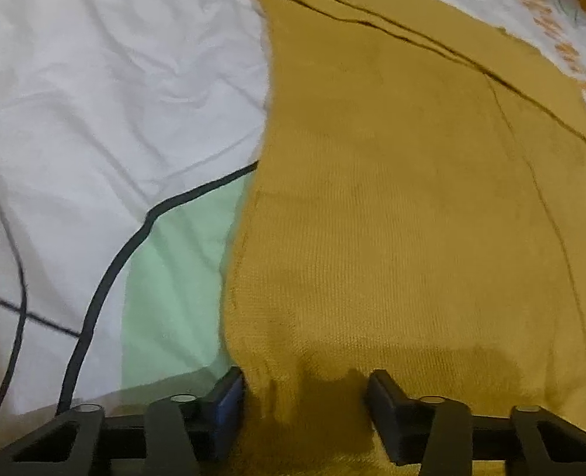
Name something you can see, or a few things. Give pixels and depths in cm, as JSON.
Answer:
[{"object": "mustard-yellow knit garment", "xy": [420, 218], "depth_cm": 20.0}, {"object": "bed sheet", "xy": [23, 84], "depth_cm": 16.1}]

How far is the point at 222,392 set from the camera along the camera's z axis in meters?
0.11

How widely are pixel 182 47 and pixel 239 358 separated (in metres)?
0.17

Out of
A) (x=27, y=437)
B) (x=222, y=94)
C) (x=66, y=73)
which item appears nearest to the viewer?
(x=27, y=437)

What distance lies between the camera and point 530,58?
40.6cm

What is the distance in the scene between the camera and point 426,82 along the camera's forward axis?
0.28 m

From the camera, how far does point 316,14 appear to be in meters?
0.28

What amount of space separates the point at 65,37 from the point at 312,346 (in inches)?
7.54

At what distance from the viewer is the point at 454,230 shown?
0.20m

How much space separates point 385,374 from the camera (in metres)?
0.14

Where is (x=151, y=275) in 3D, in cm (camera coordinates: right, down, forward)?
(-4.7, 1.2, 14.0)

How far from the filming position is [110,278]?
13.5 cm

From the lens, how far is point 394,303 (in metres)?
0.17

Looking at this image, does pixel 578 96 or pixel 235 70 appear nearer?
pixel 235 70

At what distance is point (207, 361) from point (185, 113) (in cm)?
11.1

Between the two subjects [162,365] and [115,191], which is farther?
[115,191]

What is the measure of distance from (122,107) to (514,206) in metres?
0.22

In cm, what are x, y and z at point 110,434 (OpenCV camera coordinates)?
(-4.2, 4.3, 8.4)
